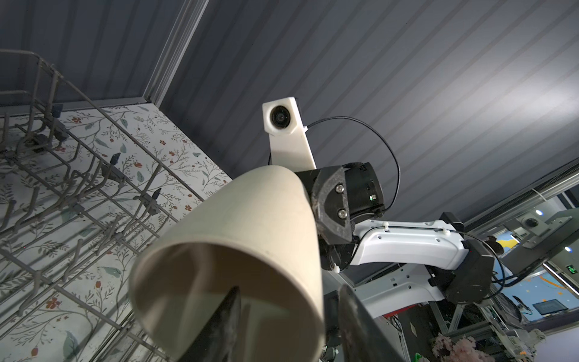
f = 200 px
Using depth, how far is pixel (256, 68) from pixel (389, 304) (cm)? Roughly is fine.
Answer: roughly 64 centimetres
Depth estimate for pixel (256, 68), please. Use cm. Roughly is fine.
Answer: Somewhere near 60 centimetres.
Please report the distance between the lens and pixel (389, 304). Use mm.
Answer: Around 394 millimetres.
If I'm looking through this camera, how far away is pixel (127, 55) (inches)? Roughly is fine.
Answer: Roughly 21 inches from the viewpoint.
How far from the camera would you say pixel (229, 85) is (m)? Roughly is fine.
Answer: Maybe 0.63 metres.
